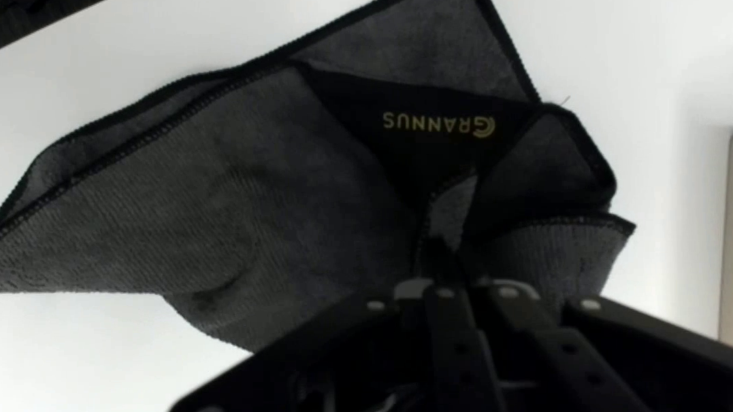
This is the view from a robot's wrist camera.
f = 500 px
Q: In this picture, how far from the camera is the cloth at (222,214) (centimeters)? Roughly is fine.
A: Along the camera's viewing axis, the cloth at (222,214) is 22 centimetres out.
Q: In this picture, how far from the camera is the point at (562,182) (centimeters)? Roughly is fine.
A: Along the camera's viewing axis, the point at (562,182) is 21 centimetres out.
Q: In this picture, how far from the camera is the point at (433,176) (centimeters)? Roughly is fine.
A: Along the camera's viewing axis, the point at (433,176) is 22 centimetres out.
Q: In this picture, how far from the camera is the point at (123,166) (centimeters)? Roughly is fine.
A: Along the camera's viewing axis, the point at (123,166) is 21 centimetres out.
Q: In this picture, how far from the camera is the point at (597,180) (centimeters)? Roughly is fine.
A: Along the camera's viewing axis, the point at (597,180) is 21 centimetres out.
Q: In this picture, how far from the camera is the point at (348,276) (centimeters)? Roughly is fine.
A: Along the camera's viewing axis, the point at (348,276) is 22 centimetres out.
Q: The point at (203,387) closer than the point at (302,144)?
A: Yes
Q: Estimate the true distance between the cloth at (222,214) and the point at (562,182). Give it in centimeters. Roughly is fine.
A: The segment joining the cloth at (222,214) and the point at (562,182) has a length of 15 centimetres.
